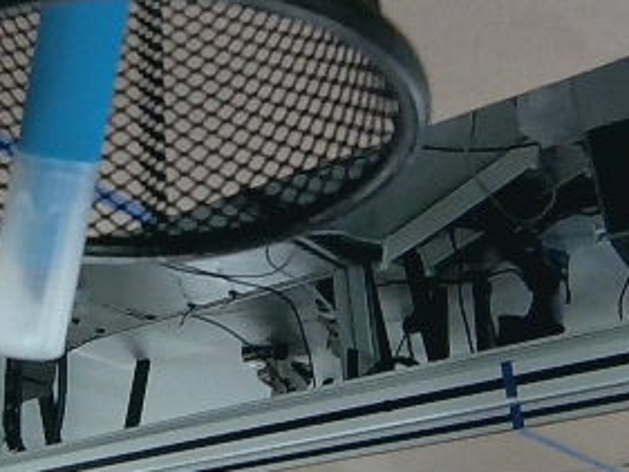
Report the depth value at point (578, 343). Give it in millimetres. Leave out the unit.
946
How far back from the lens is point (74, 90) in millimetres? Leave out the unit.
162
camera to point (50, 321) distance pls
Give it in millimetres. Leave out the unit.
175
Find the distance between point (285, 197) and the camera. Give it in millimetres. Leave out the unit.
195
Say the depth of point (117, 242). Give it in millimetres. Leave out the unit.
195
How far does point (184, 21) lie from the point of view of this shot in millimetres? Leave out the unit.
202
